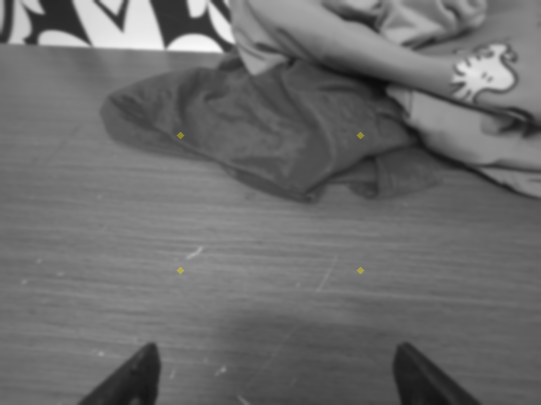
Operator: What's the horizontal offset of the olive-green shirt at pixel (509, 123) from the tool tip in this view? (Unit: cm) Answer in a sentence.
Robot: Measured sideways from the fingers, the position of the olive-green shirt at pixel (509, 123) is 15.7 centimetres right.
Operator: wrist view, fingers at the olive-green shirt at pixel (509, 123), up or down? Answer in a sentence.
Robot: Seen from the hand camera, aiming at the olive-green shirt at pixel (509, 123) calls for a shift up.
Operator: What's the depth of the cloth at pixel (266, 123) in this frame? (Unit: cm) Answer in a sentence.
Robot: The estimated depth of the cloth at pixel (266, 123) from the camera is 20.6 centimetres.
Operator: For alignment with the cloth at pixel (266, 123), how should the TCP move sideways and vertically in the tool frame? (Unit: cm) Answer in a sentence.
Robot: Aligning the claw with the cloth at pixel (266, 123) in the gripper frame takes 0.9 centimetres left and 6.2 centimetres up.
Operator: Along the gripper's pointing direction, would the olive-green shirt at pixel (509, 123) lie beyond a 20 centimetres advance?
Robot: no
